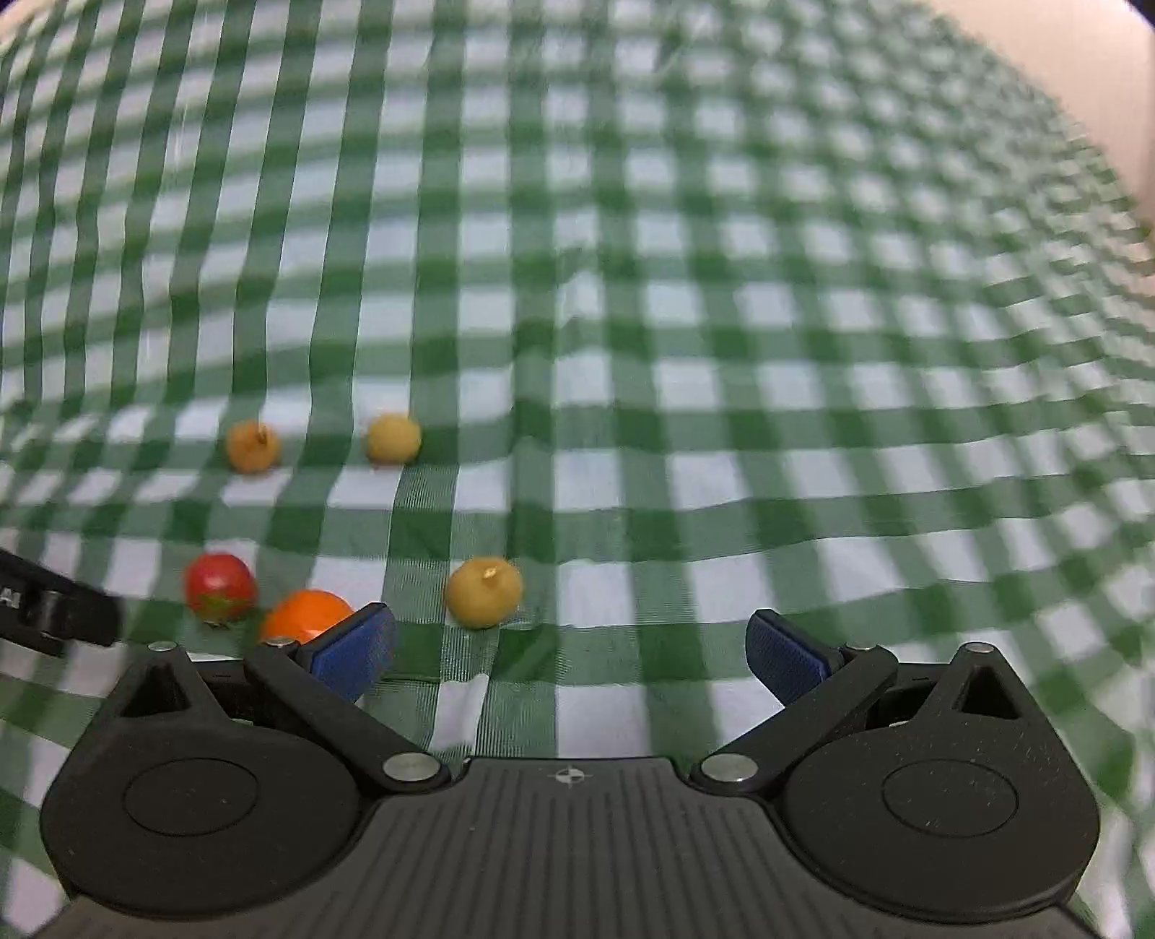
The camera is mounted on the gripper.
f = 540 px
If the tomato at 219,587 tows the yellow fruit at 483,591 behind it, which way is the pair heading in the image, right or left? left
On a slide of this picture viewed from its reverse side, which way from the tomato at 219,587 is the yellow fruit at 483,591, right or left? left
Is the right half of the image free of the orange fruit at 306,615? yes
Would a small pan to the left move the orange fruit at 306,615 closer to the edge of the picture? no
